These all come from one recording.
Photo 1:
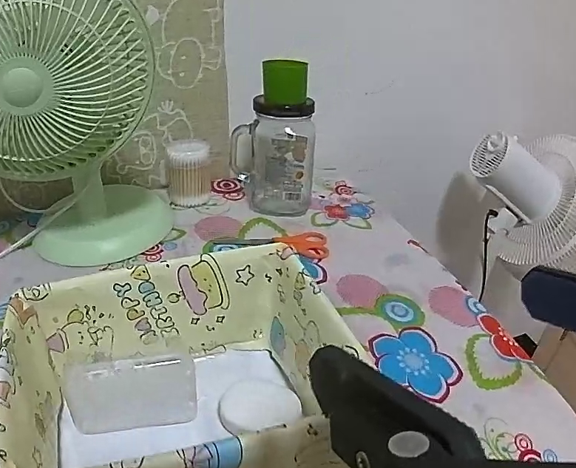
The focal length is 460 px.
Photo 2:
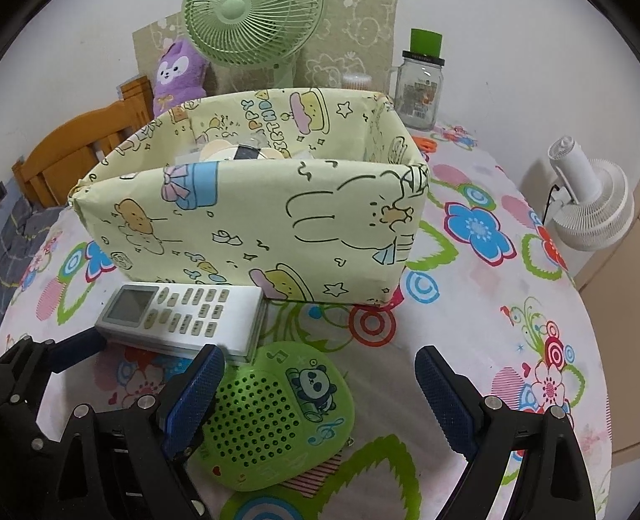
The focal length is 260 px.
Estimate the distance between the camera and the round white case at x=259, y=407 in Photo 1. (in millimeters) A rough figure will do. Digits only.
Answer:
282
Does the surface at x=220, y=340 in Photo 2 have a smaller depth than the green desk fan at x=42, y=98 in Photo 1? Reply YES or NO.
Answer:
YES
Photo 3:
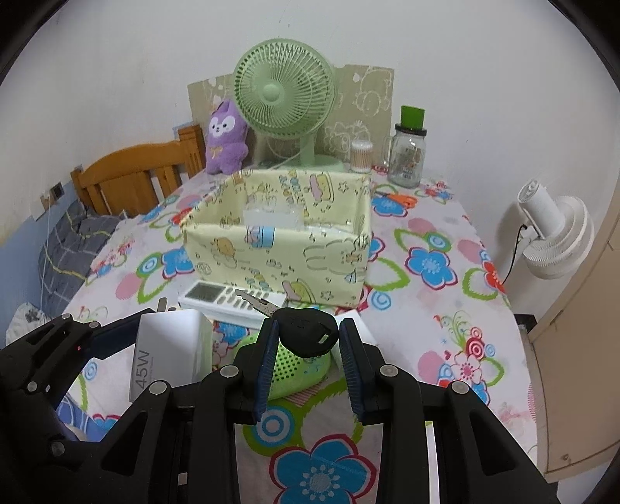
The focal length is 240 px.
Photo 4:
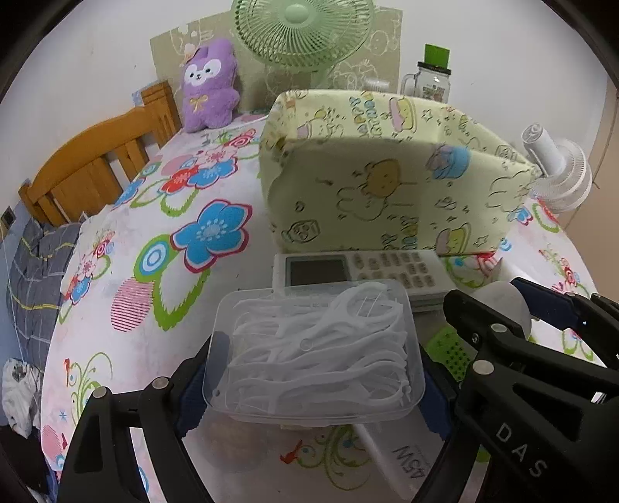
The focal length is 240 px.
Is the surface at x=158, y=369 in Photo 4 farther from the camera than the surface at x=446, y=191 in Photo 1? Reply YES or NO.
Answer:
NO
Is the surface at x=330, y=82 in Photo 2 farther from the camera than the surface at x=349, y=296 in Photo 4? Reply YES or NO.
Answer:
YES
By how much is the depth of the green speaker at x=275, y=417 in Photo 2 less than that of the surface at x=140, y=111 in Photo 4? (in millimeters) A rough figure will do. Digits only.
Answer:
267
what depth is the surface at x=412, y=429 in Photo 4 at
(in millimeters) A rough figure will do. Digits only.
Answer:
90
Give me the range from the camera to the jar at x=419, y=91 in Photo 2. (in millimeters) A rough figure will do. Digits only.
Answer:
331
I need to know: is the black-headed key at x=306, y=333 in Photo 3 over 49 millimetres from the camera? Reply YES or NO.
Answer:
YES
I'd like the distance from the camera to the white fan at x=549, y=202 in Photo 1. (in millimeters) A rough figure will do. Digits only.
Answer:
699
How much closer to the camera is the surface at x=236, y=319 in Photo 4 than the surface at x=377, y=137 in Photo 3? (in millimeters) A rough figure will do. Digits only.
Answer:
456
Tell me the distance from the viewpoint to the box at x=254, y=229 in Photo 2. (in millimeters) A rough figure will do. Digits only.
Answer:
109
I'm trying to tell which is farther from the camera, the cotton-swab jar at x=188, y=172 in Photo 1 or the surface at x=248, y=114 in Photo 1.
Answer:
surface at x=248, y=114 in Photo 1
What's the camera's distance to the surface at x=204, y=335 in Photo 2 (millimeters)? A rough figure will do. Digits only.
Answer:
120
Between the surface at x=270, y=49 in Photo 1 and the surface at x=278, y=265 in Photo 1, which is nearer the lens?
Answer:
surface at x=278, y=265 in Photo 1
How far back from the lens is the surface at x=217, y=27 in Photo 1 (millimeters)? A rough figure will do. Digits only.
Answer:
567
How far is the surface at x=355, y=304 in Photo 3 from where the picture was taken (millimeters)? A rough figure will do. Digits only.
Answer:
247
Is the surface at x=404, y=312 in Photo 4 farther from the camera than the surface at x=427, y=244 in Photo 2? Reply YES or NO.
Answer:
NO
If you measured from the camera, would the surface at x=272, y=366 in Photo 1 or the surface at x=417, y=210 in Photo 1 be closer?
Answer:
surface at x=272, y=366 in Photo 1
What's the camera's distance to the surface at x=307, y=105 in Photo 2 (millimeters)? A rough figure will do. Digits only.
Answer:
194
